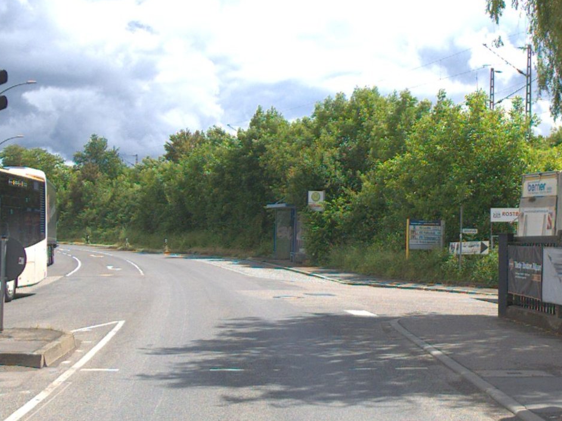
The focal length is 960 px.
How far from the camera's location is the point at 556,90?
19.4 meters

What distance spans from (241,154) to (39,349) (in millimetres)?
51449

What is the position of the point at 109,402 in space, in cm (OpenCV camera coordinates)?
(-155, 165, 872)

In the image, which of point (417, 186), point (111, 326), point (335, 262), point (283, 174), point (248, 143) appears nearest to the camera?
point (111, 326)

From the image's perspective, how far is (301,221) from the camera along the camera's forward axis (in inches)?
1806

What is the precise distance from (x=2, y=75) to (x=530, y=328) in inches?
336

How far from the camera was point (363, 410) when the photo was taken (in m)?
8.25

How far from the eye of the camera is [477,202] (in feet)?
117

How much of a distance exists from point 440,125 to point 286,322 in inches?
865

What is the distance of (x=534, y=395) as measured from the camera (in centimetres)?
868

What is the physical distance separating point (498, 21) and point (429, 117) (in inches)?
883

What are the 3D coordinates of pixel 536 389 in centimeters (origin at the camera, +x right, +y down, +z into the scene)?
(241, 161, 901)

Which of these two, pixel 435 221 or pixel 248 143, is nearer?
pixel 435 221

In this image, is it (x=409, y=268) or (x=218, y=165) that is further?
(x=218, y=165)

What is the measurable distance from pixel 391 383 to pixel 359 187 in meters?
37.9

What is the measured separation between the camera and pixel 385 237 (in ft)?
136

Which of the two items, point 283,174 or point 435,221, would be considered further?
point 283,174

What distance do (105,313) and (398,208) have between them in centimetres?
2126

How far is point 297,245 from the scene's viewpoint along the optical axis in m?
52.3

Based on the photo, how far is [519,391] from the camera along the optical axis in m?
8.86

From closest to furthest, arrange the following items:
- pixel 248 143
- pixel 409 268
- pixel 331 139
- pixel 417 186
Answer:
pixel 409 268
pixel 417 186
pixel 331 139
pixel 248 143

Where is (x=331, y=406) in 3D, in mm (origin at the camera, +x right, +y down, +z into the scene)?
(453, 1673, 8574)

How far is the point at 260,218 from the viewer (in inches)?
2412
